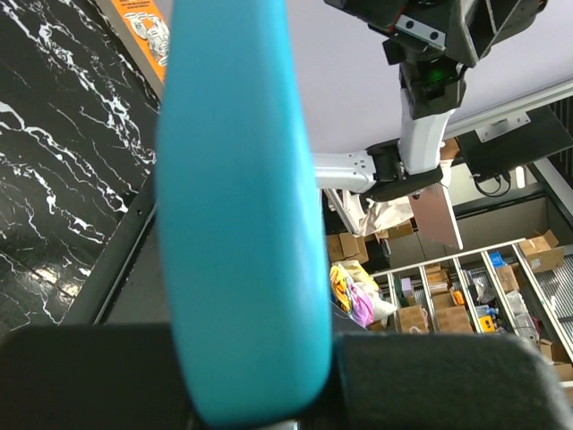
1. Is it more than 1 metre from the camera to the surface at (386,170)? Reply YES or NO.
NO
2. How far into the scene is the surface at (362,159), counting from the camera? Give it in m.
0.586
3. What's the camera's distance to the surface at (469,210)? Give it in m.
3.414
